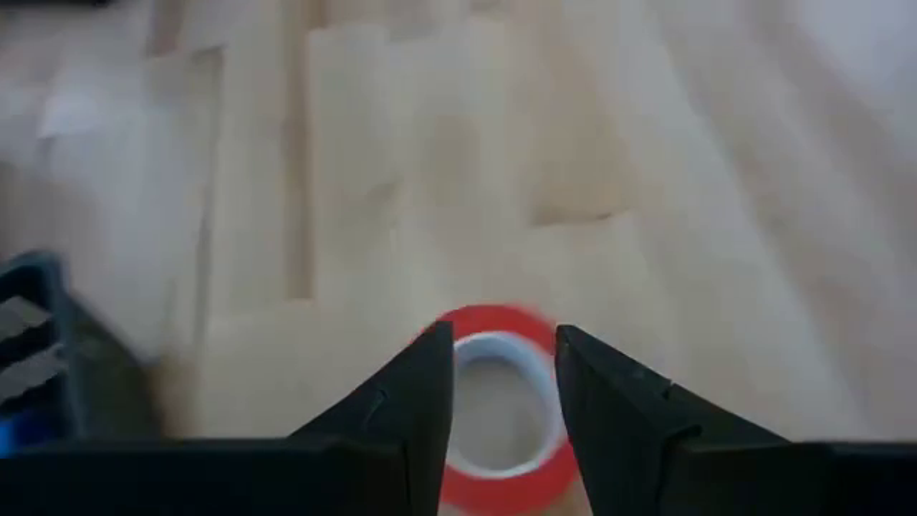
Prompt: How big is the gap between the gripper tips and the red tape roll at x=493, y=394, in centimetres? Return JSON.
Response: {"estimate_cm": 6.4}

